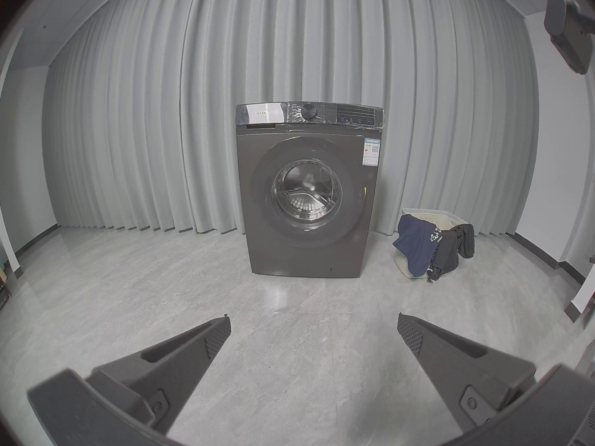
[request] To get the basket at [445, 221] over to the dark grey front-loading washing machine at [309, 158], would it have to go right or left in the image?
[reply] Left.
[request] which direction in depth does the dark grey front-loading washing machine at [309, 158] travel to get to the basket at [445, 221]: farther from the camera or closer to it?
[reply] Farther.
[request] For a robot that picked up the dark grey front-loading washing machine at [309, 158], which way would it carry it to reach the navy garment at [419, 237], left or right in the frame?
[reply] Right.
[request] Does the dark grey front-loading washing machine at [309, 158] have a width above 1000mm? Return a boolean.
[reply] False
